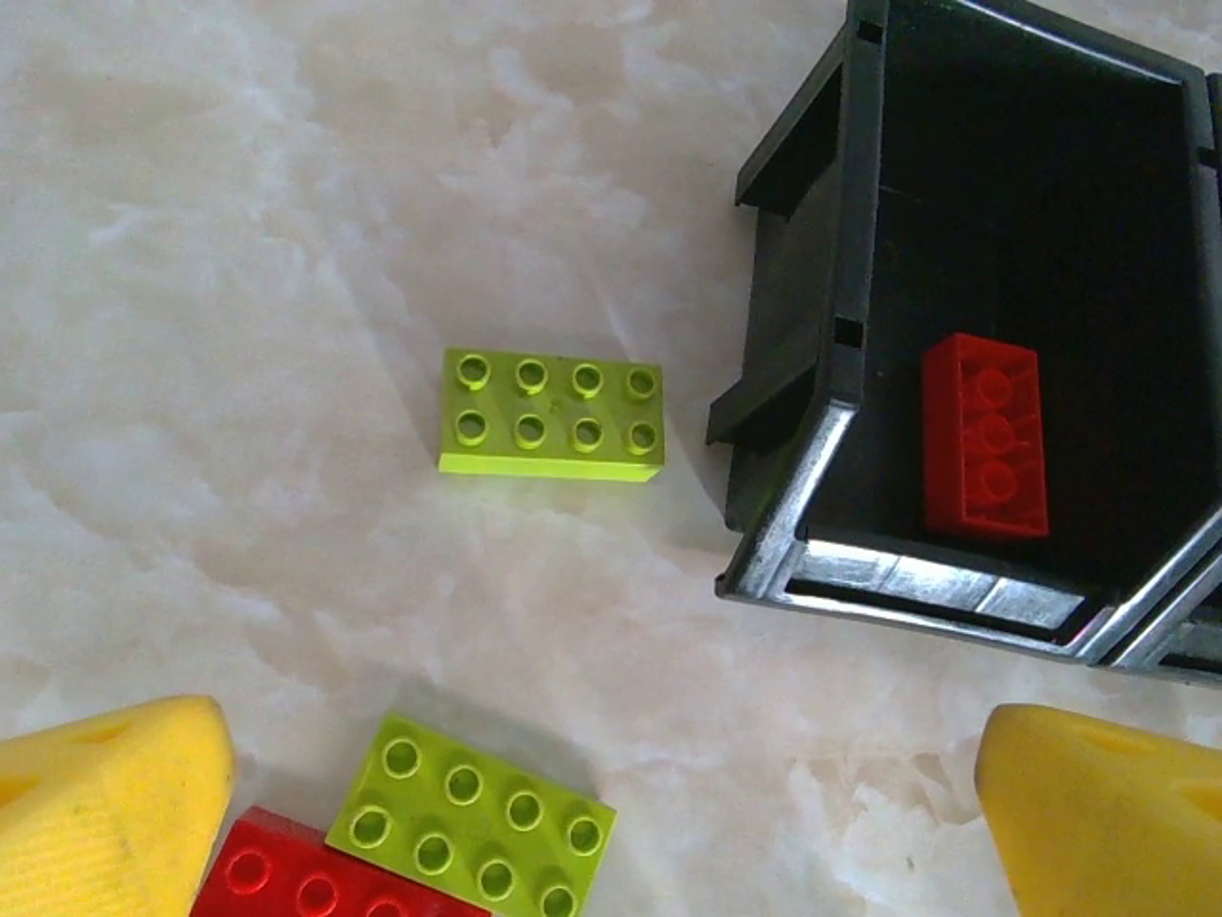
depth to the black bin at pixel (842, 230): 7 in
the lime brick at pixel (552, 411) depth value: 8 in
